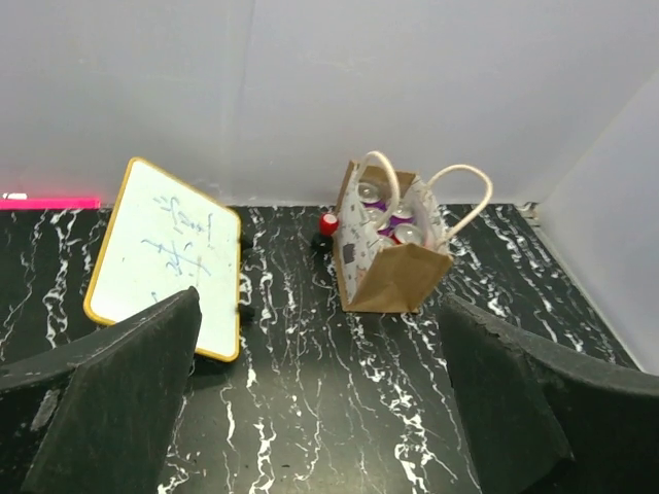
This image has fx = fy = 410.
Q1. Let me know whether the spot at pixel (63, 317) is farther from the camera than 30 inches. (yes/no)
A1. No.

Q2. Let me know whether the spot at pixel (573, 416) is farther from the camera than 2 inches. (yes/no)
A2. Yes.

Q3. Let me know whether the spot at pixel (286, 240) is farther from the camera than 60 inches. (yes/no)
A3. No.

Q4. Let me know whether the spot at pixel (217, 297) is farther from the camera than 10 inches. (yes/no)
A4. Yes.

